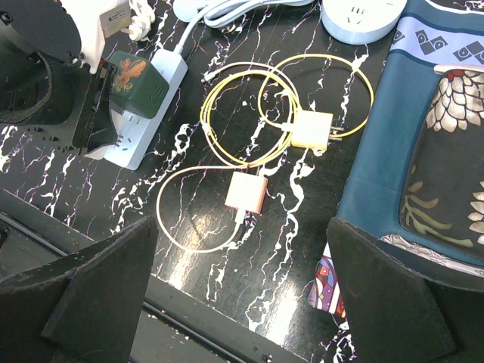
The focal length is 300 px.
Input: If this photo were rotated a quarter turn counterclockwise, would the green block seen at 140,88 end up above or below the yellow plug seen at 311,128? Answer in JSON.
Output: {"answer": "below"}
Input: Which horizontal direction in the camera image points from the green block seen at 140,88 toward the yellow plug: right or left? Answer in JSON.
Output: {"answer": "right"}
